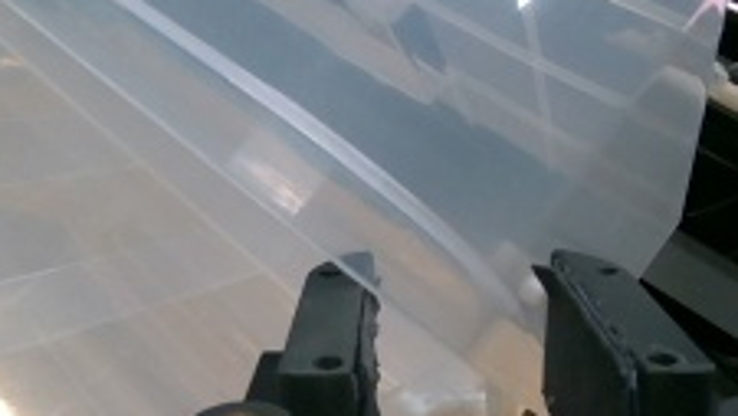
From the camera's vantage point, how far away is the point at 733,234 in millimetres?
1748

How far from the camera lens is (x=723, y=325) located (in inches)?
62.10

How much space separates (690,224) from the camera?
1801mm

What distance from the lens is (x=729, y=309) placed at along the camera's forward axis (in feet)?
5.136

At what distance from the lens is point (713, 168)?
173.5cm

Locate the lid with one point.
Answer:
(454, 273)
